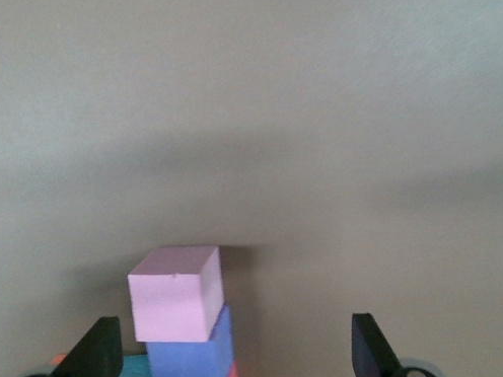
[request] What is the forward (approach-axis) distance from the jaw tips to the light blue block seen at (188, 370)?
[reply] 14.7 centimetres
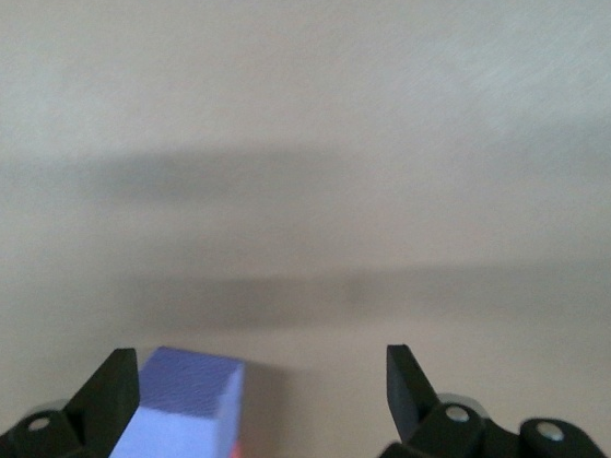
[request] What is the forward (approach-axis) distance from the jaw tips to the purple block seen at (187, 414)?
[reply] 4.7 centimetres
